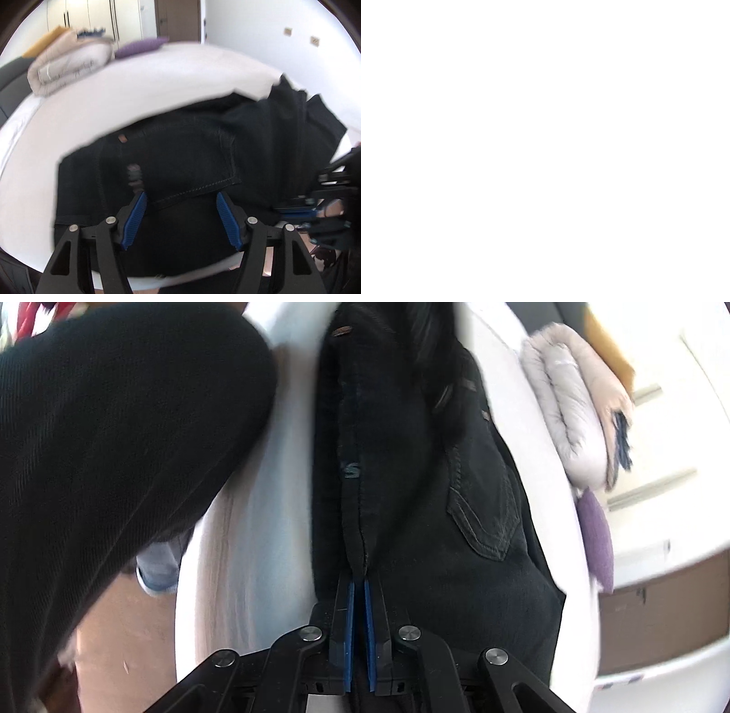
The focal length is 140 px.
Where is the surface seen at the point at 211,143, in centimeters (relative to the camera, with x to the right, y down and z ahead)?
(3.7, -0.9, 15.1)

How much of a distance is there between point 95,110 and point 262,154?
0.390 m

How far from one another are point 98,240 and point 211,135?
146mm

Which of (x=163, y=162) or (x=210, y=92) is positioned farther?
(x=210, y=92)

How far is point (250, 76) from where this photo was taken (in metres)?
0.376

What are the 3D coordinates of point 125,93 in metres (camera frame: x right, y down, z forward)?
(-0.154, -0.169, 0.354)

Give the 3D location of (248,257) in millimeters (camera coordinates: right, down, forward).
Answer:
(32, 47, 42)

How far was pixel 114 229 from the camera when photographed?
0.228 feet

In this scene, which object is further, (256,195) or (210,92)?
(210,92)

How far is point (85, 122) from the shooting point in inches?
11.31

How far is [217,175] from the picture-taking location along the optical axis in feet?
0.433

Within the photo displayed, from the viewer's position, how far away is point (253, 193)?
0.411ft

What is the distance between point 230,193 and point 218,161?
1.38 inches

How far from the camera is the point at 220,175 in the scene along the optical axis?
5.18 inches

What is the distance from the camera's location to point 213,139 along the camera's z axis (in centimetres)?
15.3

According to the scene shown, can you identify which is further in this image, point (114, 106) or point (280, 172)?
point (114, 106)

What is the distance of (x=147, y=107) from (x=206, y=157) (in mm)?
204

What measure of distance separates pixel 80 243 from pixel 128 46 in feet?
3.526

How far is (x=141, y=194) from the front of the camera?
0.115 m

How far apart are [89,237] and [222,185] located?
4.71 inches

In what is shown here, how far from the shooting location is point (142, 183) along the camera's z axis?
13.4 cm
